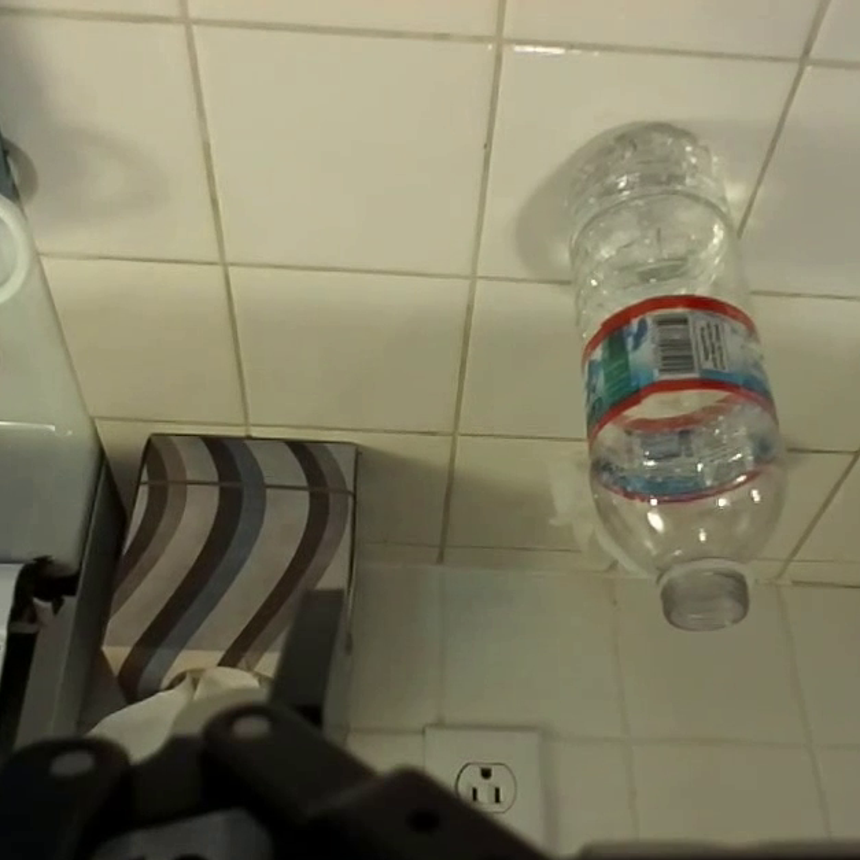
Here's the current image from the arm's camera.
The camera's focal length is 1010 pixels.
(1) Report the depth value at the striped tissue box at (x=242, y=520). Reply in plain English.
Solution: 0.518 m from the camera.
(2) How wide must the gripper open to fit around the striped tissue box at (x=242, y=520)? Reply in plain English.
Solution: roughly 0.115 m
(3) How far apart are the striped tissue box at (x=242, y=520) and the bottle at (x=686, y=472) in real space, point to point? Reply in plain English.
Solution: Roughly 0.275 m in a straight line.
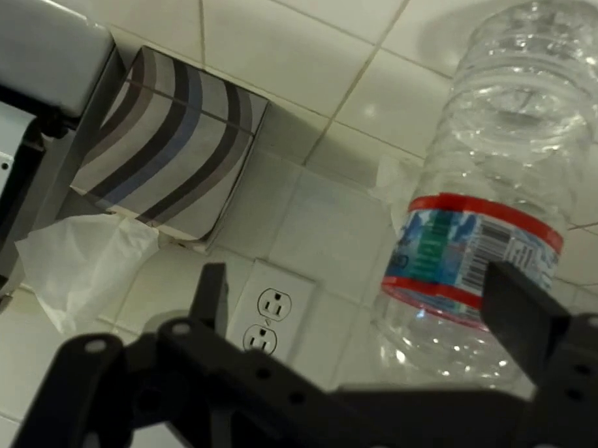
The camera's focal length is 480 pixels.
(4) Report the depth value at the striped tissue box at (x=159, y=171). Reply in plain English.
Solution: 0.380 m from the camera.
(5) How far apart are the bottle at (x=490, y=207) and the striped tissue box at (x=159, y=171) in real space, point to point? Reply in plain English.
Solution: Roughly 0.265 m in a straight line.
